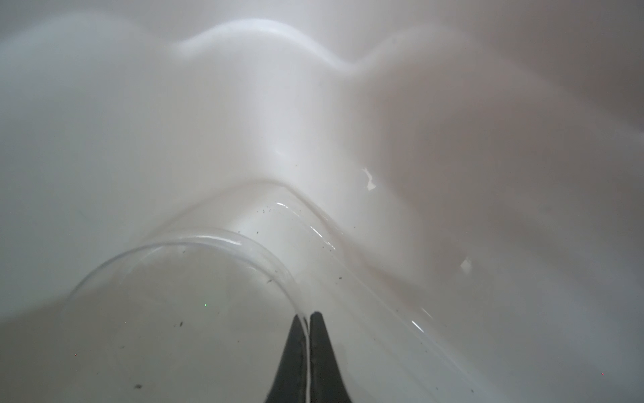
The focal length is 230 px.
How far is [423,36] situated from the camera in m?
0.047

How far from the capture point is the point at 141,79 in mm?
58

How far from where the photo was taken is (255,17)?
0.208 ft

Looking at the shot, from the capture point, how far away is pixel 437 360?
123mm

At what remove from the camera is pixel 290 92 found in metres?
0.079

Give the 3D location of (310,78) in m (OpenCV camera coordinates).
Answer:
(0.001, -0.035, 0.070)

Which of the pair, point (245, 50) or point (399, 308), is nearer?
point (245, 50)

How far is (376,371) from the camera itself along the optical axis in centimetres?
12.1

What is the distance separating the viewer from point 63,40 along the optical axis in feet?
0.145

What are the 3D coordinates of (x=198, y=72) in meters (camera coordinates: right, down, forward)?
(-0.032, -0.035, 0.066)

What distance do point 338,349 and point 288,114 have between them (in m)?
0.118

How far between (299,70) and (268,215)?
94 mm

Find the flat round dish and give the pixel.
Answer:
[181, 296]

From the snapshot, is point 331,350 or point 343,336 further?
point 343,336

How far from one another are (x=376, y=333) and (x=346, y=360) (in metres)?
0.021

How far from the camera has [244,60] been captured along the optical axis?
2.79 inches

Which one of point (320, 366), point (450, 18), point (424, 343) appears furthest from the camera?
point (424, 343)

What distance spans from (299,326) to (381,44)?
8.7 centimetres
